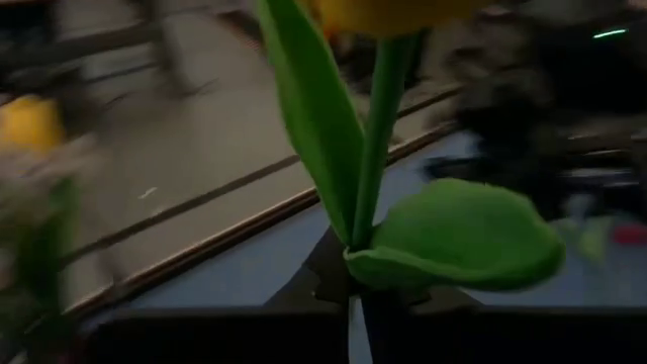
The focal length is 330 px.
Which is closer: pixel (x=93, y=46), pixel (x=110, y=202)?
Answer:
pixel (x=110, y=202)
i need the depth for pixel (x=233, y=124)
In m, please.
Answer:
about 2.50 meters
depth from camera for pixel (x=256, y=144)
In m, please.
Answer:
about 2.31 meters
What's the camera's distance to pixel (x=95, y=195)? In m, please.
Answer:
about 1.92 meters
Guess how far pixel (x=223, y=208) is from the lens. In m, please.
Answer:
about 1.85 meters
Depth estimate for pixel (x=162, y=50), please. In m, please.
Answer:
about 3.29 meters
